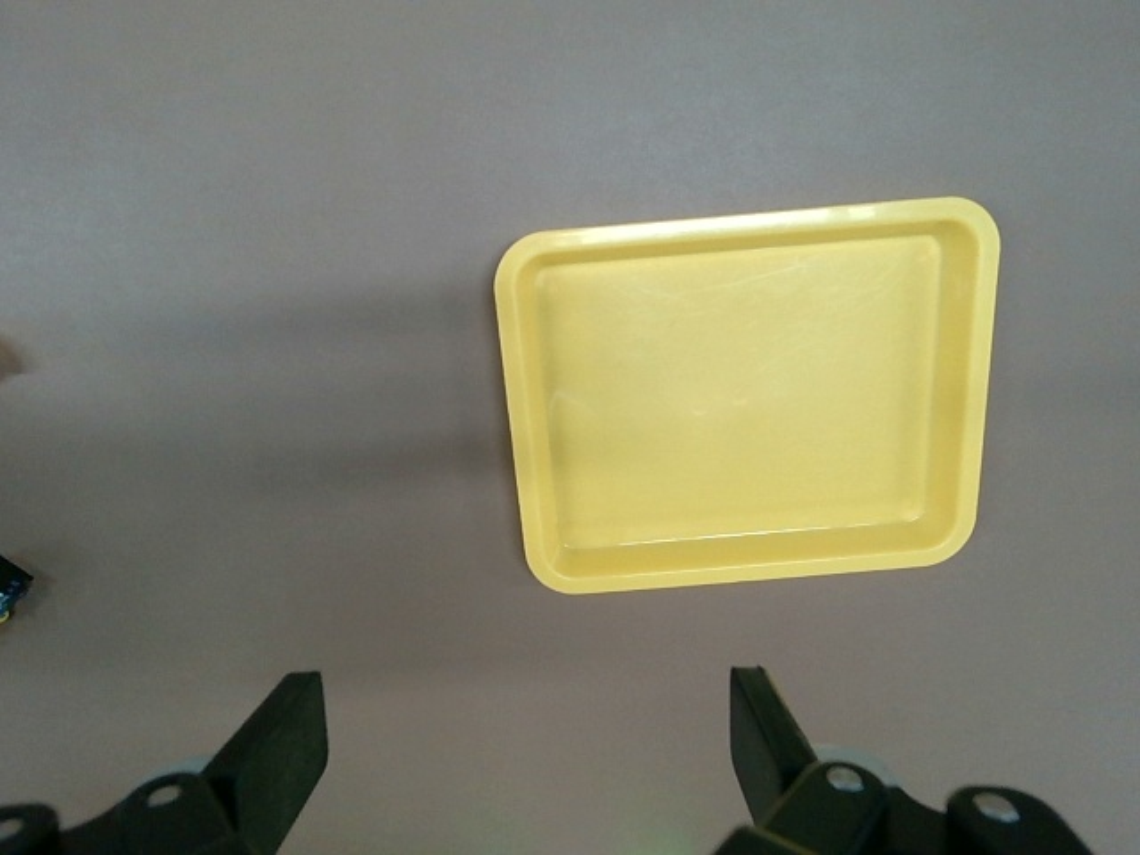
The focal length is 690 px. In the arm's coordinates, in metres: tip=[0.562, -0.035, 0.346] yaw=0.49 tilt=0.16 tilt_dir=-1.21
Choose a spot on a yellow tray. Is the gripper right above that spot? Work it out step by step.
Yellow tray: at (745, 396)
Spot straight below the gripper: (564, 381)
Offset right in the picture: about 0.132 m
Offset up in the picture: about -0.012 m
Picture right, in the arm's axes = (cos(yaw), sin(yaw)) = (cos(0.49), sin(0.49)) = (0.882, 0.471)
Picture up, in the arm's axes = (-sin(yaw), cos(yaw)) = (-0.471, 0.882)
Move = offset right * picture right + offset up * picture up = 0.132 * (0.882, 0.471) + (-0.012) * (-0.471, 0.882) = (0.122, 0.052) m
Goal = tip + move = (0.562, -0.035) + (0.122, 0.052) = (0.684, 0.017) m
Length of the move = sqrt(0.122^2 + 0.052^2) = 0.133 m
Lined up (within 0.02 m)? 0.133 >= 0.02, so no
